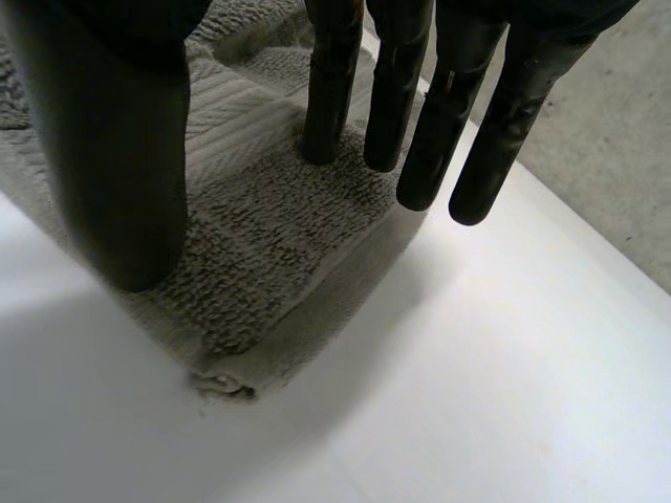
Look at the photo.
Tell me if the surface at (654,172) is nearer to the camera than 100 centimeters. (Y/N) Y
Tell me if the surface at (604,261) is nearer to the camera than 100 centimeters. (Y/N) Y
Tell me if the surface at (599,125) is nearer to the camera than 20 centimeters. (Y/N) N
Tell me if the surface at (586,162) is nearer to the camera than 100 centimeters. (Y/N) Y
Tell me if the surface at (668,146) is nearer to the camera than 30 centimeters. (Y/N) N
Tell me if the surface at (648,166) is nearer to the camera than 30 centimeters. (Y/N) N
